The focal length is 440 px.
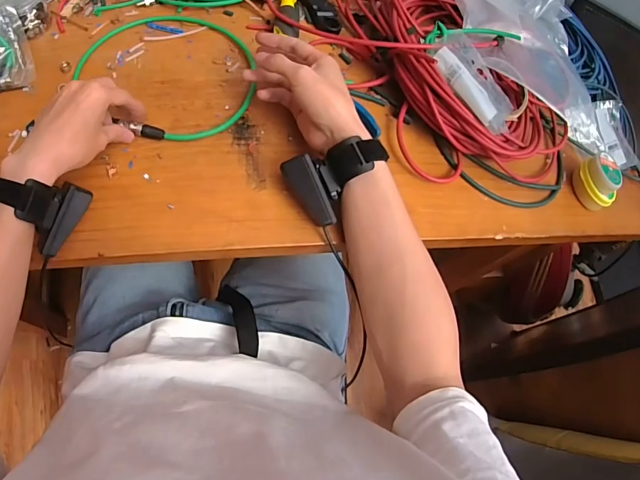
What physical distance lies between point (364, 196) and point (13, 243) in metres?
0.31

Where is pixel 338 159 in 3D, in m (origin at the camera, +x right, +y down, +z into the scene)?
(0.019, -0.074, 0.404)

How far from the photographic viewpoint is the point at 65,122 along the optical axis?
321 millimetres

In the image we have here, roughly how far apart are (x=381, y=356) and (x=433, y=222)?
0.529ft

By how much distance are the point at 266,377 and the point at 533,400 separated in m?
0.63

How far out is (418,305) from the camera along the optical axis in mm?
383

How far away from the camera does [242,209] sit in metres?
0.43

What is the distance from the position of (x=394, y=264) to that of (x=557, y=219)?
0.31m

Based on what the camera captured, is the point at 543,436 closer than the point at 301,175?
No

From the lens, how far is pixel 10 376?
3.024 feet

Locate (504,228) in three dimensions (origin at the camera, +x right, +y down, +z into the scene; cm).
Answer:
(23.4, -1.8, 51.1)

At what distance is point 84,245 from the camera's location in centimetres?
37.8

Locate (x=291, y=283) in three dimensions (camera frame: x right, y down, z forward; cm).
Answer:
(-4.0, 6.0, 60.3)

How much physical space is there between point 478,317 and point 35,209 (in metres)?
1.28

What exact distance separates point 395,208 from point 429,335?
4.56 inches

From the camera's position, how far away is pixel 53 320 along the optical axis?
98.9cm

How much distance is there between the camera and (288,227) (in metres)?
0.43

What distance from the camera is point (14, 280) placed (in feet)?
0.97

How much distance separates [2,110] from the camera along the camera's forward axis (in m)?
0.41
